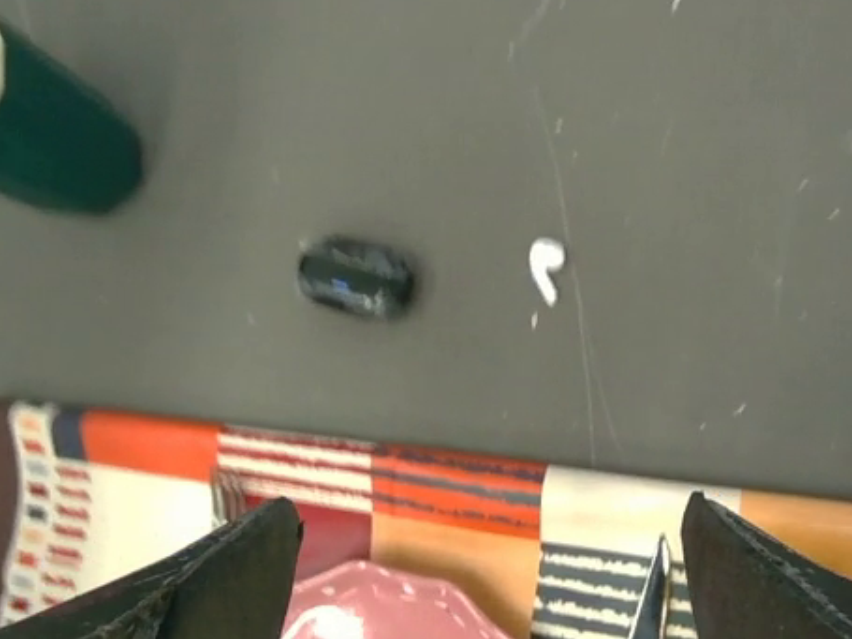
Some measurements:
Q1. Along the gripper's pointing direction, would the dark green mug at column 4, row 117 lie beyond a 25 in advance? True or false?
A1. false

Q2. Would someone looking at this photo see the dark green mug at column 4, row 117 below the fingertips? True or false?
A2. false

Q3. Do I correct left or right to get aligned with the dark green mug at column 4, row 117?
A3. left

